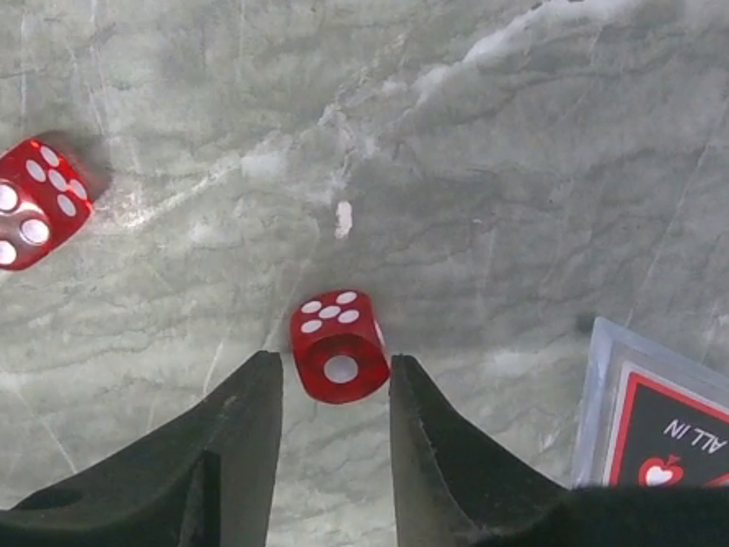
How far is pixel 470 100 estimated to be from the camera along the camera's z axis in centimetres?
13.6

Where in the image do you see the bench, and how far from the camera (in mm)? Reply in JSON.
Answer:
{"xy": [634, 85], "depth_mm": 137}

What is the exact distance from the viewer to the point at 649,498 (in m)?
0.033

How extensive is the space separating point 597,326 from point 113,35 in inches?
4.60

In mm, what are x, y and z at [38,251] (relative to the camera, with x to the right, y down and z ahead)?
(-57, -4, 124)

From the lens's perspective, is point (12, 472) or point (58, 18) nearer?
point (58, 18)

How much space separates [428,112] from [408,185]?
0.015 meters

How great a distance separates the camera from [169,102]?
131 millimetres

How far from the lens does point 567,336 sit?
16.3 cm

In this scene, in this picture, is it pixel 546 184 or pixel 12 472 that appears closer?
pixel 546 184

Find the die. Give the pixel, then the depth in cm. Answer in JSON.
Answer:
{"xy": [338, 346], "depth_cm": 14.3}

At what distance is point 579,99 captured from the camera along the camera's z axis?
13.8 centimetres

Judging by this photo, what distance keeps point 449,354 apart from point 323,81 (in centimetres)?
6.8

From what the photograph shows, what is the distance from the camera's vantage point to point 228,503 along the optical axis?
9.0 cm

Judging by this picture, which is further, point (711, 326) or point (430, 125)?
point (711, 326)

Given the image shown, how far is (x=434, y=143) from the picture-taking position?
0.457 ft

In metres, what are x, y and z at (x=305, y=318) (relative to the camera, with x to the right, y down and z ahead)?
(-0.012, 0.009, 0.148)

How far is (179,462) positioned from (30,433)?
9.5 centimetres

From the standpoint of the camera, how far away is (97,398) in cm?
16.1
